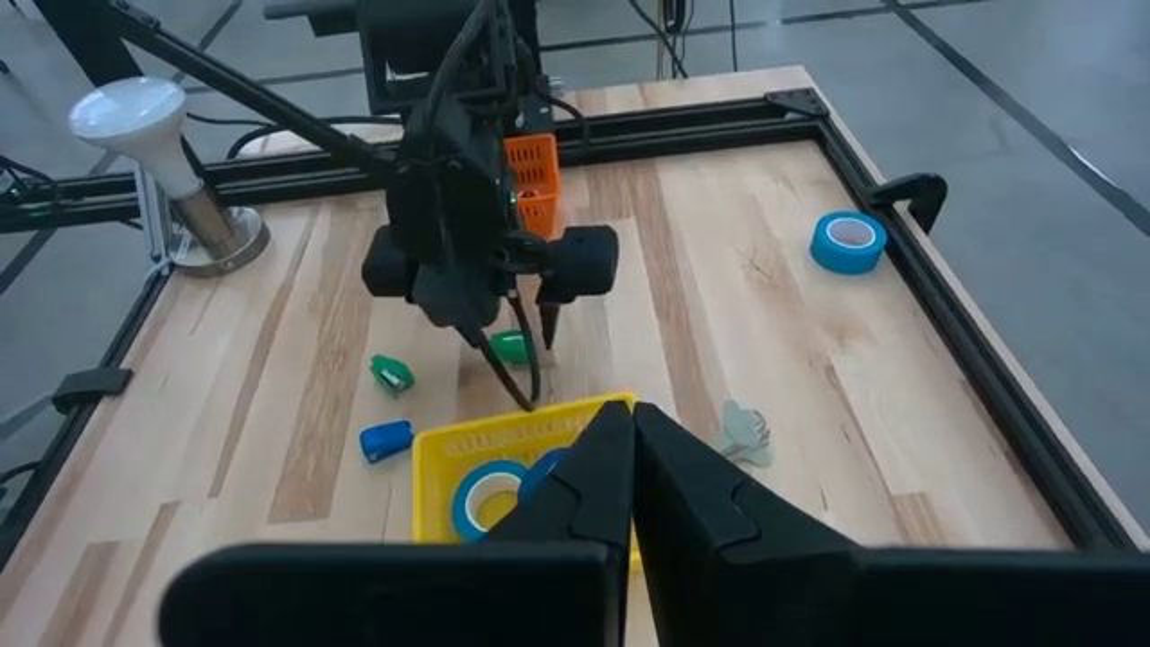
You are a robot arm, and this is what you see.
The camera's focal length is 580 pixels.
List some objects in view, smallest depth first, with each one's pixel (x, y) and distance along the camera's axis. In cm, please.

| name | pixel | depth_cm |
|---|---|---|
| blue tape roll | [493, 477] | 40.0 |
| yellow plastic basket | [442, 457] | 40.1 |
| green plastic object | [390, 374] | 48.2 |
| white lamp | [141, 119] | 50.0 |
| blue tape roll | [843, 243] | 52.1 |

